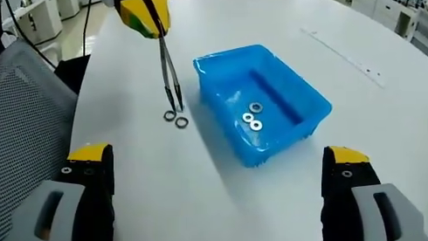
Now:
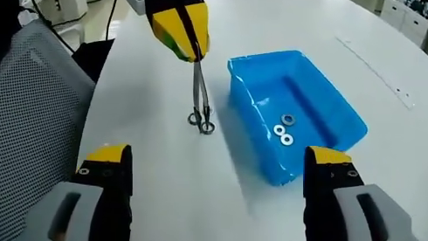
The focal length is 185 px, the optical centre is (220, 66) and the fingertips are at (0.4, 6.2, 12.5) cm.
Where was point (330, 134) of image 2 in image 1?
[297, 116]
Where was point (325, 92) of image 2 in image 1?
[288, 79]
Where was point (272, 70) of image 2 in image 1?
[237, 65]
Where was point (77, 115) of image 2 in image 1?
[63, 130]
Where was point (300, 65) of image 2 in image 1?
[263, 58]
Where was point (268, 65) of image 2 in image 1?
[233, 61]
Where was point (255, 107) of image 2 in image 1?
[220, 98]
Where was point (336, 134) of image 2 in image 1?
[302, 115]
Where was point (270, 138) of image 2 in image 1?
[239, 125]
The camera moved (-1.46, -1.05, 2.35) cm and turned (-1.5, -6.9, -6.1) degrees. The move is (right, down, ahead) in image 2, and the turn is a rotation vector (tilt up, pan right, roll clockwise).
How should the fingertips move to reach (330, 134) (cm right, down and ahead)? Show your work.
In image 1: (297, 116)
Lens distortion: too large to triangulate
Depth ~ 19.9 cm
Right of the camera ~ 14.4 cm
Down from the camera ~ 8.9 cm
Offset = (right, down, depth) - fingertips = (14.4, 8.9, 19.9) - (0.4, 6.2, 12.5) = (14.0, 2.7, 7.4) cm
Between the fingers? no
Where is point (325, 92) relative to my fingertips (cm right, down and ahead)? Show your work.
In image 1: (288, 79)
Lens distortion: too large to triangulate
Depth ~ 21.7 cm
Right of the camera ~ 14.0 cm
Down from the camera ~ 3.5 cm
Offset = (right, down, depth) - fingertips = (14.0, 3.5, 21.7) - (0.4, 6.2, 12.5) = (13.6, -2.7, 9.2) cm
Between the fingers? no
